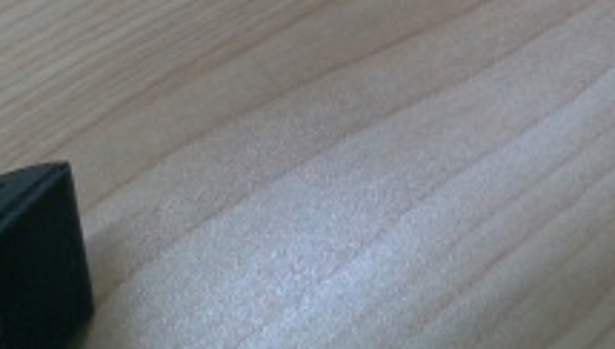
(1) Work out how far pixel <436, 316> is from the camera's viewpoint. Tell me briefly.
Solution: The camera sees pixel <436, 316> at a depth of 0.096 metres.
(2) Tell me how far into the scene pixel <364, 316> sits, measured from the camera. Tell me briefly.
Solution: The depth of pixel <364, 316> is 0.096 metres.
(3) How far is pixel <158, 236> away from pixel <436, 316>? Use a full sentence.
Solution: The segment joining pixel <158, 236> and pixel <436, 316> has a length of 0.047 metres.
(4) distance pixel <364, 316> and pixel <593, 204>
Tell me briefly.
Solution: Pixel <364, 316> and pixel <593, 204> sit about 0.044 metres from each other.
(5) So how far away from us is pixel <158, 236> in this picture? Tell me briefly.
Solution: The range from the camera to pixel <158, 236> is 0.104 metres.
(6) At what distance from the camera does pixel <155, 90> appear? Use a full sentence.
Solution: As far as I can tell, pixel <155, 90> is 0.116 metres from the camera.
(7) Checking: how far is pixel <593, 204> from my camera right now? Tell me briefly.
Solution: The camera's distance to pixel <593, 204> comes out to 0.102 metres.
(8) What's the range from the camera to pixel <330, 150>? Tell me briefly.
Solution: Along the camera's viewing axis, pixel <330, 150> is 0.109 metres out.
